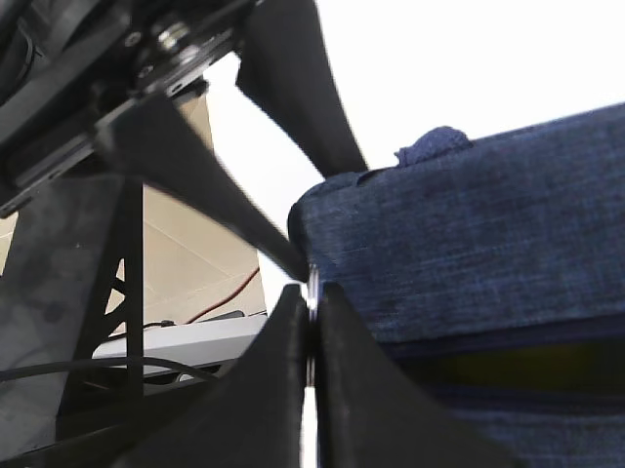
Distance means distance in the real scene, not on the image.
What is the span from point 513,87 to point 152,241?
1.280 metres

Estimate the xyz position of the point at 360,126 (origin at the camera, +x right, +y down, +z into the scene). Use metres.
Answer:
(0.039, -0.076, 0.406)

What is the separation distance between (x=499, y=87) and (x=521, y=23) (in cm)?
6.1

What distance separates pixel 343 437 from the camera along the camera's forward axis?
0.201 feet

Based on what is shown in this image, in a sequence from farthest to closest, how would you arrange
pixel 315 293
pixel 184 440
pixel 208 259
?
pixel 208 259 → pixel 315 293 → pixel 184 440

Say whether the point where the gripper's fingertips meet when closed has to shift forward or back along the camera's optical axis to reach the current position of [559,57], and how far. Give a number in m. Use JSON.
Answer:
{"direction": "forward", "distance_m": 0.240}

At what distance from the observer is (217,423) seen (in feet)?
0.211

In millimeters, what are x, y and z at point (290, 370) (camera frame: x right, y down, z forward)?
(-4, 26, 80)

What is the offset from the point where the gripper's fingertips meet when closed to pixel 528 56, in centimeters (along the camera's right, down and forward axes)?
(16.6, -14.8, 25.0)

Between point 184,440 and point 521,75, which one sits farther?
point 521,75

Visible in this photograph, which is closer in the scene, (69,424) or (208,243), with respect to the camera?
(69,424)

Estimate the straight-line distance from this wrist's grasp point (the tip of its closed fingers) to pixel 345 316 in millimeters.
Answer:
25

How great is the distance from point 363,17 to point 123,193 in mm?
283

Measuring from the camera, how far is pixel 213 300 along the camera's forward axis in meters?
1.325

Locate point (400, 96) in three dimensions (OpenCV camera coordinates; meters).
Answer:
(0.072, -0.101, 0.402)

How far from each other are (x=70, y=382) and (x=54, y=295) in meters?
0.089

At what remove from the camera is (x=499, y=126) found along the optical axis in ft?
1.174

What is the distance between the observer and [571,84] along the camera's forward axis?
13.73 inches

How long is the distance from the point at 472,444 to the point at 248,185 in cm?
38.1

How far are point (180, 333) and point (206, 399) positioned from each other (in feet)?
2.546

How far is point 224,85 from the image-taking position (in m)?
0.487

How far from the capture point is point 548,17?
0.378 m

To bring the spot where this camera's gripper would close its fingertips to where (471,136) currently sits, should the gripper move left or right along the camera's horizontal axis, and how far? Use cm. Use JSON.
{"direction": "right", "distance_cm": 12.0}

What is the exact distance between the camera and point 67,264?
47.7 cm

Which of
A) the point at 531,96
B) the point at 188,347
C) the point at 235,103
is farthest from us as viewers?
the point at 188,347

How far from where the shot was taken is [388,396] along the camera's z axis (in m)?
0.072

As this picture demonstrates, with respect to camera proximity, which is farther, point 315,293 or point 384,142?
point 384,142
